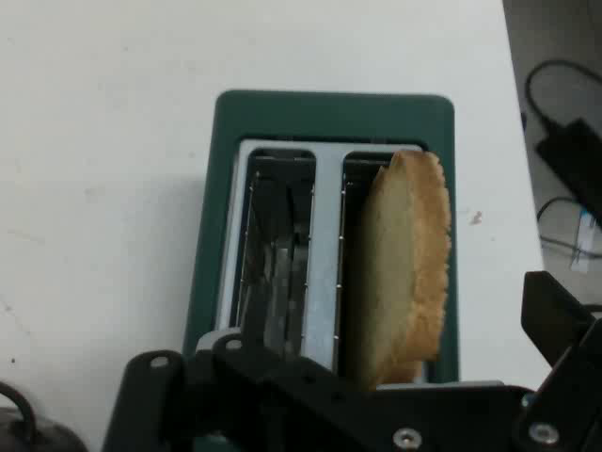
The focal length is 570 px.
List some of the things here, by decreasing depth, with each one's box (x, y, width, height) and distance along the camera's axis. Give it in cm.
1. black power adapter: [536, 119, 66, 105]; 104.5 cm
2. bread slice: [344, 151, 107, 238]; 23.7 cm

